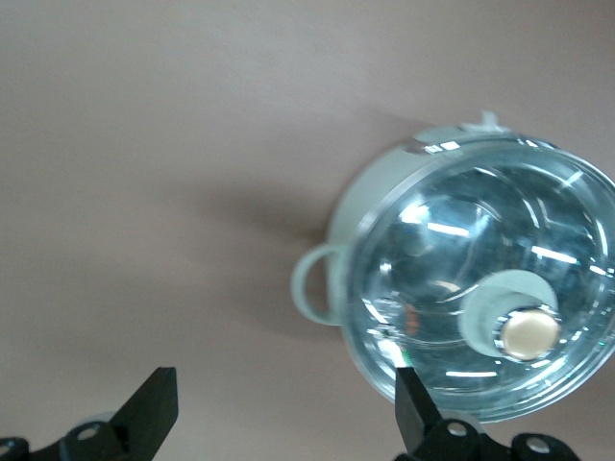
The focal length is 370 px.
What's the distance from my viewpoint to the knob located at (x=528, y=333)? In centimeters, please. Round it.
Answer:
23 cm.
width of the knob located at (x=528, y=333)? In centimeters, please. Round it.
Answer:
4 cm.
